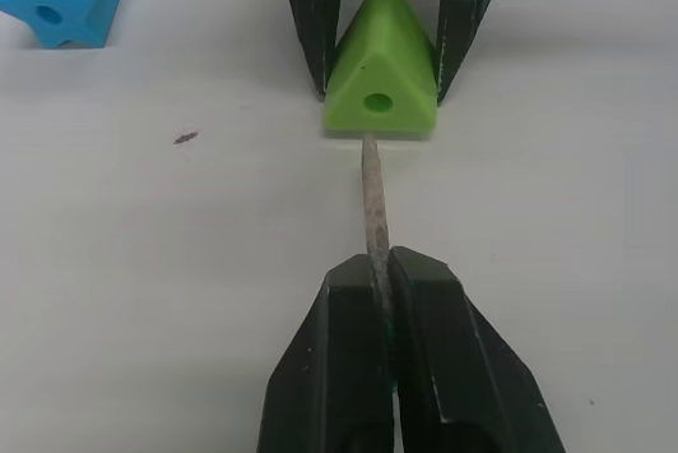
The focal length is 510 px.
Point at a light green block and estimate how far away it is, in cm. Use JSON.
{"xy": [382, 89], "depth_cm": 12.9}
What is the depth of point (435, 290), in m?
0.075
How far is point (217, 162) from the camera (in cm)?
14.4
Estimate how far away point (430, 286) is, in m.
0.076
